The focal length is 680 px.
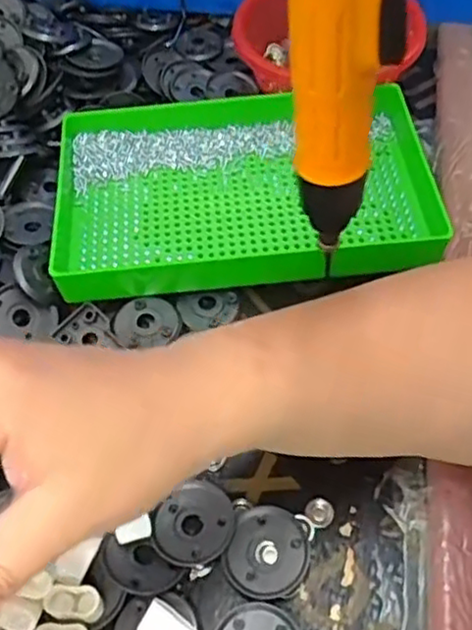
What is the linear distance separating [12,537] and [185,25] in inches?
20.40

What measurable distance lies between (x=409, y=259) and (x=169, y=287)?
151 mm

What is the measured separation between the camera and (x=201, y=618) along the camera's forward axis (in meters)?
0.335

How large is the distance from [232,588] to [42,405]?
171mm

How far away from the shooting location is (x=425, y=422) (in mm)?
316

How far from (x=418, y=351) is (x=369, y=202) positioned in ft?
0.586

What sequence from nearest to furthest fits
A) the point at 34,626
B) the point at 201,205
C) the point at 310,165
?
the point at 310,165 < the point at 34,626 < the point at 201,205

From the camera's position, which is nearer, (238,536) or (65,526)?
(65,526)

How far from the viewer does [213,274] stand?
16.46 inches

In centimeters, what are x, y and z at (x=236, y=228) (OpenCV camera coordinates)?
(0.1, -5.8, 45.2)

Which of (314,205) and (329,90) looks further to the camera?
(314,205)

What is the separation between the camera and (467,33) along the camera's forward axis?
1.805ft

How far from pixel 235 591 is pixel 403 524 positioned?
3.65 inches

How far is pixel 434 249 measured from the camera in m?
0.416

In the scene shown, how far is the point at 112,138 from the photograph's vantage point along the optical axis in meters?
0.491

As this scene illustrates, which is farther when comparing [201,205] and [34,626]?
[201,205]

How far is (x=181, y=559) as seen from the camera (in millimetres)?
343

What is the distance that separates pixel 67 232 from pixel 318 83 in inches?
9.56

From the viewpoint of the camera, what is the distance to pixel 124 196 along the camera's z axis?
0.474 meters

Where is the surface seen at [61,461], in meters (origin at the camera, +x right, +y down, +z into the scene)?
(-0.056, 0.046, 0.218)

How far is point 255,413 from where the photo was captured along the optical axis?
258 mm

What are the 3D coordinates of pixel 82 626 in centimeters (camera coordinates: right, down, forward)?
(-7.1, 14.5, 32.4)

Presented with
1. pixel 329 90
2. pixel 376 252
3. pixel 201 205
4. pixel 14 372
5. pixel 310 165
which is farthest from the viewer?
pixel 201 205
